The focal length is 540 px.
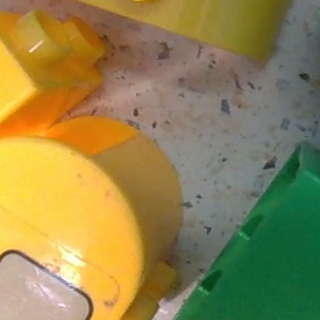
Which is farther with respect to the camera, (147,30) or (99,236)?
(147,30)

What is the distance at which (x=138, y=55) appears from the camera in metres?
0.115

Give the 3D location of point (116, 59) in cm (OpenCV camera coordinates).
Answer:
(-0.9, -2.1, 11.6)

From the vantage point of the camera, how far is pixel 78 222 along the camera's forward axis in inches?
3.54

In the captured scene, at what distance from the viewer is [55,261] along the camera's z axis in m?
0.092

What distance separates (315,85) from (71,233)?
5.6cm

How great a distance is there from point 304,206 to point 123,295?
3.4 cm

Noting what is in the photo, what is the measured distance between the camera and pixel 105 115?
11.8 cm

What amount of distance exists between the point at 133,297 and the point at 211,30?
48 millimetres

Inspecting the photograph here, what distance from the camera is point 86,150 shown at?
0.090m

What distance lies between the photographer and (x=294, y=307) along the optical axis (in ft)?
0.274

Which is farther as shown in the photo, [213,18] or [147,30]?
[147,30]

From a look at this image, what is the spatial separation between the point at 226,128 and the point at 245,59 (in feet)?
0.049

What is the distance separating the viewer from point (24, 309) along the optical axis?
95mm

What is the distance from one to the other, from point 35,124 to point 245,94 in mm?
42

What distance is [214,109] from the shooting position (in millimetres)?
112

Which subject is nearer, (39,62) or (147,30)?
(39,62)

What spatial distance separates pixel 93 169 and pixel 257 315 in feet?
0.117

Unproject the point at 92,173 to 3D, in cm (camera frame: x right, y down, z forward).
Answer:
(-1.1, 0.2, 8.8)

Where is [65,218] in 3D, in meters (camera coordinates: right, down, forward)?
(-0.015, 0.010, 0.090)

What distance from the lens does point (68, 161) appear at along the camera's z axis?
88 millimetres
